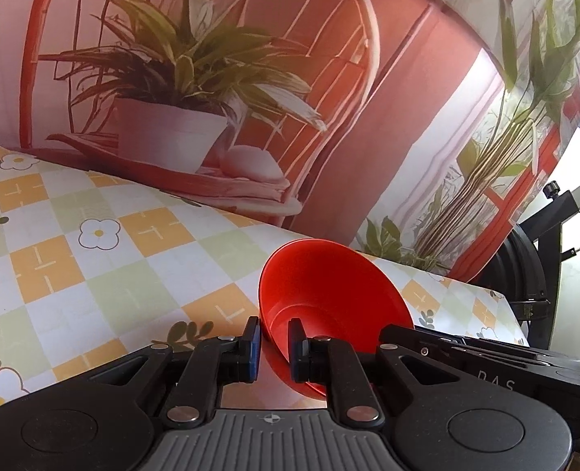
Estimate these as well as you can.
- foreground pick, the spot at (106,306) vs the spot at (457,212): the spot at (106,306)
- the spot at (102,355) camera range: 0.167 m
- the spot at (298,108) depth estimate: 0.349 m
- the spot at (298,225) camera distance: 0.491 m
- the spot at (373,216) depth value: 0.505 m
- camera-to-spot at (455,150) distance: 0.430 m
